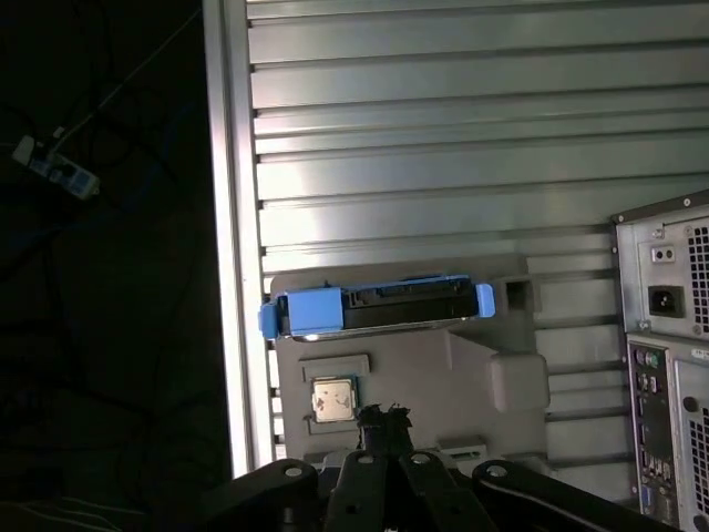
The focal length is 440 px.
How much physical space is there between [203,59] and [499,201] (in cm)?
112.9

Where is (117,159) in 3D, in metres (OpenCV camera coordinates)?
(-0.645, -0.307, 1.187)

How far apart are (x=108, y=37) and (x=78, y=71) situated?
0.126 meters

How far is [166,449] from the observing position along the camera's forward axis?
1.175m

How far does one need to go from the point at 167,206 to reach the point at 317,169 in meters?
0.949

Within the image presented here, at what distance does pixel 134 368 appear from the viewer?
1172 millimetres

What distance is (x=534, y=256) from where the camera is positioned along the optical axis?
37.7 centimetres

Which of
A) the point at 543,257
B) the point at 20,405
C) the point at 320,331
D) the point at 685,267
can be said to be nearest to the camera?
the point at 320,331

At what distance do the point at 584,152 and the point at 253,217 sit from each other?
294 millimetres

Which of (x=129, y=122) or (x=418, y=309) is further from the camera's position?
(x=129, y=122)

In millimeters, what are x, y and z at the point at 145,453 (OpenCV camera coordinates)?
(-563, 493, 1172)

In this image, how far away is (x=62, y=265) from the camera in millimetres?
1166

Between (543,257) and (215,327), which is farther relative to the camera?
(215,327)

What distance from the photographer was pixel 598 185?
1.247 feet

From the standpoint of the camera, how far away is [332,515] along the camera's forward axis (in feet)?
0.276

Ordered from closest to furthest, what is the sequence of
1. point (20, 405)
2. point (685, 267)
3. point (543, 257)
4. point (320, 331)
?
point (320, 331) < point (685, 267) < point (543, 257) < point (20, 405)

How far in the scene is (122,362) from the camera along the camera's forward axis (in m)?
1.170

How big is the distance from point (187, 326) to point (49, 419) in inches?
17.42

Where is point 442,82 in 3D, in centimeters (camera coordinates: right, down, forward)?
(7.7, -16.4, 38.0)

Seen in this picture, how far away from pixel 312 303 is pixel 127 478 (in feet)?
4.100

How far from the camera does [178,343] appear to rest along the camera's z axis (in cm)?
118.0

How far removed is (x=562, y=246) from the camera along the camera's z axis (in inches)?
14.88
